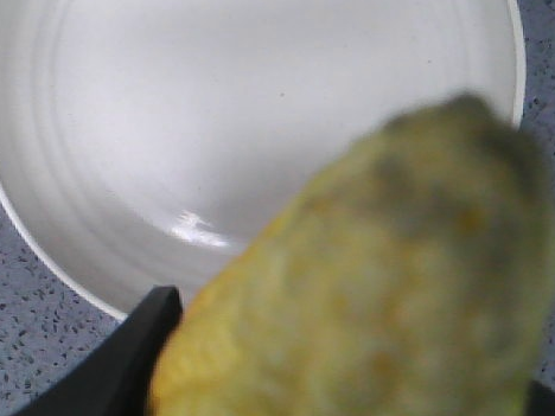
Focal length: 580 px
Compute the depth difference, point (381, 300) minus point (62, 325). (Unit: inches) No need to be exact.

approximately -6 inches

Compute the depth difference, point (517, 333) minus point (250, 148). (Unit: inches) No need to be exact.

approximately -6 inches

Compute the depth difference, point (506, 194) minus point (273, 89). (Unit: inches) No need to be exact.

approximately -6 inches

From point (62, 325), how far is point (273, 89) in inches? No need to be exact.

approximately 5 inches

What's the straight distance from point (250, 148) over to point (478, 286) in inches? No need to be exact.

approximately 7 inches

